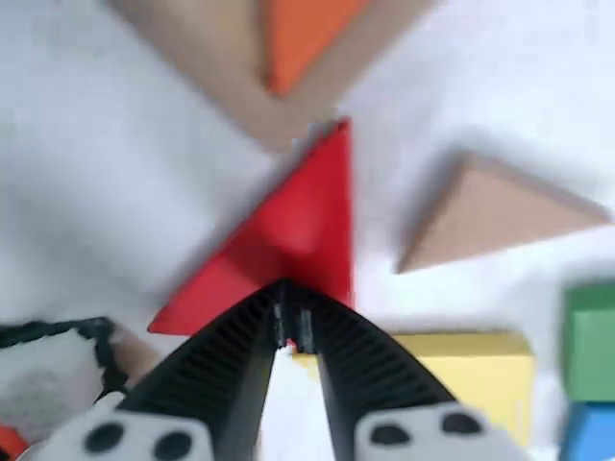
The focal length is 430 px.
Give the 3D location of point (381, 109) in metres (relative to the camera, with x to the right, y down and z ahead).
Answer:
(0.014, -0.027, 0.095)

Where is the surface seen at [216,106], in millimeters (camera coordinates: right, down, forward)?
(-24, -29, 101)

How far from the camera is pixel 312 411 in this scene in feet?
0.517

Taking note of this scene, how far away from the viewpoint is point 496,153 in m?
0.096

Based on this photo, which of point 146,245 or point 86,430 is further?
point 146,245

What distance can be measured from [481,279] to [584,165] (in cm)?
3.7

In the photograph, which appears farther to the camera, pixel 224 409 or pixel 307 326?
pixel 307 326

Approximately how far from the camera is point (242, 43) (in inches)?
3.59

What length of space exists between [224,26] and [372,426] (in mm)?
82

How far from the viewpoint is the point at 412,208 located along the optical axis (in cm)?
10.7

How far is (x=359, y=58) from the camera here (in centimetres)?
8.9

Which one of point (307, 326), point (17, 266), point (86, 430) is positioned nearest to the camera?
point (86, 430)

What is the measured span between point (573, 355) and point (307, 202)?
79 mm

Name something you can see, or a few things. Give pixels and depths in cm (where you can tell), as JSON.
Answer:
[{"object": "red triangle", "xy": [299, 226]}, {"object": "tray", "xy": [215, 58], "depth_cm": 9.4}]

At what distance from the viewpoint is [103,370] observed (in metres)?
0.153

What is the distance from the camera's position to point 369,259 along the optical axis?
0.386 feet

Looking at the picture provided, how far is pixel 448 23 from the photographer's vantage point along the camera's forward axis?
84 millimetres

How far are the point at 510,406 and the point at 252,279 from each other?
0.275 feet
